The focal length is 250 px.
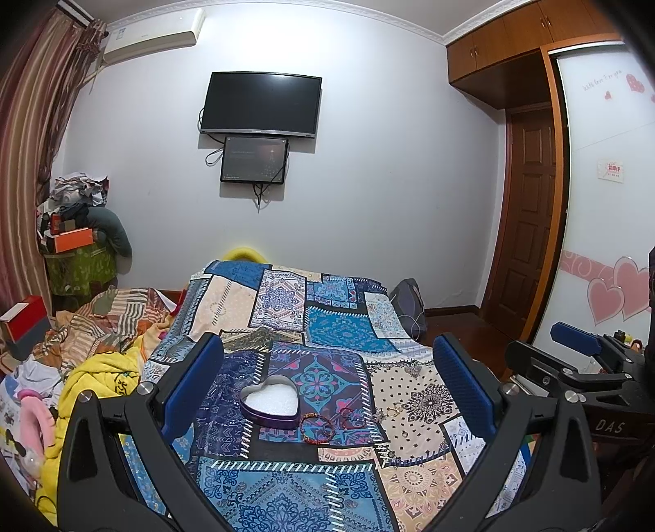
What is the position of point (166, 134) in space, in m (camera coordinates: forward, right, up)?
(1.242, -1.075, 0.857)

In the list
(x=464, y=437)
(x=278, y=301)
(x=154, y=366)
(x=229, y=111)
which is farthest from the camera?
(x=229, y=111)

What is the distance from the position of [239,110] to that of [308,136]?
18.49 inches

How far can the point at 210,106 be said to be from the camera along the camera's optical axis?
1.208 metres

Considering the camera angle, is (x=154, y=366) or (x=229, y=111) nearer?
(x=154, y=366)

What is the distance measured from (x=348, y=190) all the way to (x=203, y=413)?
60.37 inches

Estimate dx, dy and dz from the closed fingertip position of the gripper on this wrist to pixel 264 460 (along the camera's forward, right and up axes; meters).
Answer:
(0.123, -0.086, -0.231)

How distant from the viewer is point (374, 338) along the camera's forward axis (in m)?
0.751

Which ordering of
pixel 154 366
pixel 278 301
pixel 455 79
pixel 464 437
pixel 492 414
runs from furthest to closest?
pixel 455 79, pixel 278 301, pixel 154 366, pixel 464 437, pixel 492 414

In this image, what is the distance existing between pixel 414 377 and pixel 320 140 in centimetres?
147.2

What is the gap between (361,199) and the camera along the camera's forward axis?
5.444 ft

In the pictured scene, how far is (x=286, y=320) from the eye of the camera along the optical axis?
76.8 centimetres

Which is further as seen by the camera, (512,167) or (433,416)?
(512,167)

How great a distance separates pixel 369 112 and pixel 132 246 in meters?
1.911

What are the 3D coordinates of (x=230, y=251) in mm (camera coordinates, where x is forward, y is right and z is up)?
(1566, -646, 78)

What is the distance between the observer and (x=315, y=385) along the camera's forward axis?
42.6 cm

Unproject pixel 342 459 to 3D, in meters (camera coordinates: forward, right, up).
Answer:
(0.278, 0.020, -0.279)

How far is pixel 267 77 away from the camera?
48.56 inches

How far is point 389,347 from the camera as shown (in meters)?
0.684

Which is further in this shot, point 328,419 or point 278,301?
point 278,301

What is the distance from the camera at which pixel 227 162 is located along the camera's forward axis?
1.340 meters

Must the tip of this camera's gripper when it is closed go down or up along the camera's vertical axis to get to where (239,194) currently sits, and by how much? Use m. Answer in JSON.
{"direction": "up", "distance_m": 0.475}

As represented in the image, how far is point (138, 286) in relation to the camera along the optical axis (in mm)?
1461

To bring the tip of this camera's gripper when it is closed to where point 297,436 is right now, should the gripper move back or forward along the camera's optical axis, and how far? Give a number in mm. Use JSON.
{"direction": "forward", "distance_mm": 180}

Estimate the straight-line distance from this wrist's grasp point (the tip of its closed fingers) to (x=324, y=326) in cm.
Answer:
67.7

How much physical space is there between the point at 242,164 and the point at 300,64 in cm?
81.8

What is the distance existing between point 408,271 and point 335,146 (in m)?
1.080
